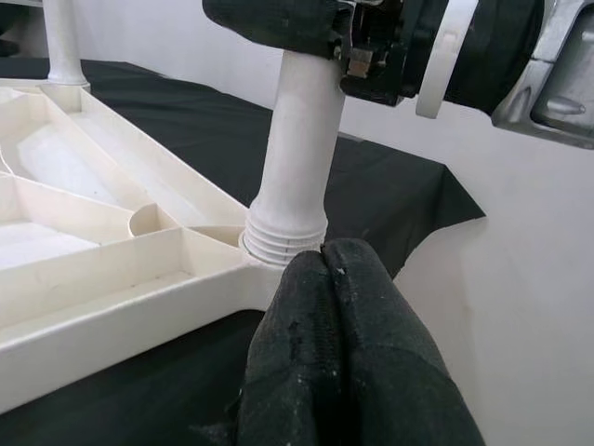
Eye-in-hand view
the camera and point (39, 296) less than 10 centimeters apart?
No.

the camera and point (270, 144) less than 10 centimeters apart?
No.

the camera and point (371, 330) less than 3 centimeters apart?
No.

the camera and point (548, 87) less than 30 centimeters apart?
Yes.

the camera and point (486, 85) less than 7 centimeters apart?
No.

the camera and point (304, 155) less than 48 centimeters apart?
Yes.

